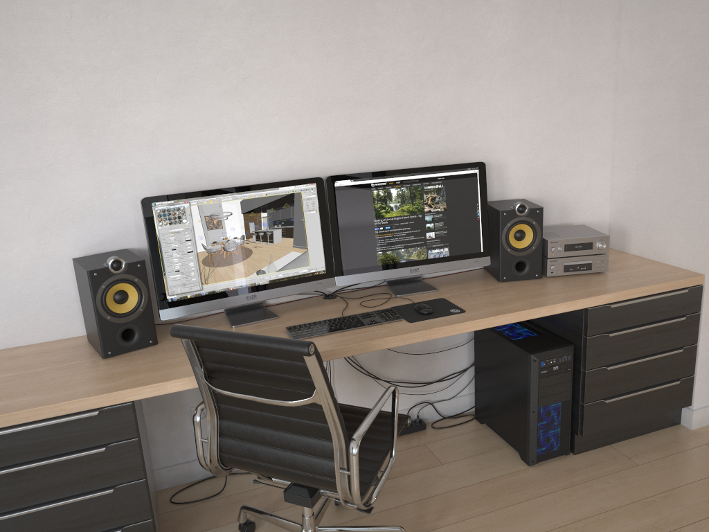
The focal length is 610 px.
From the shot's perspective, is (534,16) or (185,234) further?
(534,16)

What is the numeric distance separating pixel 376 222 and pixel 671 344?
1.42m

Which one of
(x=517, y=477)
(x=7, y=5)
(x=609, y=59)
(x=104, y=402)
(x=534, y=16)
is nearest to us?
(x=104, y=402)

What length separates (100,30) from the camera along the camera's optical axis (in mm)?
2194

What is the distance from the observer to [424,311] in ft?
7.87

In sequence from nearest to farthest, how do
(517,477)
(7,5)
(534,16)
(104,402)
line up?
(104,402) → (7,5) → (517,477) → (534,16)

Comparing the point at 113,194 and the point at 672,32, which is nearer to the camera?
the point at 113,194

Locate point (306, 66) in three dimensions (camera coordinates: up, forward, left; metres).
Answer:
(0.80, 2.47, 0.19)

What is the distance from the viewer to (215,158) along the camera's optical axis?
95.8 inches

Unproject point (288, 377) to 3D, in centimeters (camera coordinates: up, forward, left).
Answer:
(-32, 173, 19)

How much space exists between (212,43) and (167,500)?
73.5 inches

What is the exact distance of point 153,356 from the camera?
7.13 ft

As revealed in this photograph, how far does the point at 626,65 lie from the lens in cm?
293

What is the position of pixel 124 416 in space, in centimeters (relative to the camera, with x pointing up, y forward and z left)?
(-48, 194, 73)

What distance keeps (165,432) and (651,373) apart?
84.0 inches

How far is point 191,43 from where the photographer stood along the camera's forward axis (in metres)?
2.31

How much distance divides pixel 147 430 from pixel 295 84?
1570mm

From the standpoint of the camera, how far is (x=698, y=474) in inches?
100

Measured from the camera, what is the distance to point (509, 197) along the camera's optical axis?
295 centimetres

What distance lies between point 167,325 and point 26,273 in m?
0.55

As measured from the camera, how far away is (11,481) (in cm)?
187

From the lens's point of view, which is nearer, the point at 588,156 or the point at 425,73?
the point at 425,73

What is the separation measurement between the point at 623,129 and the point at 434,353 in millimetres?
1435
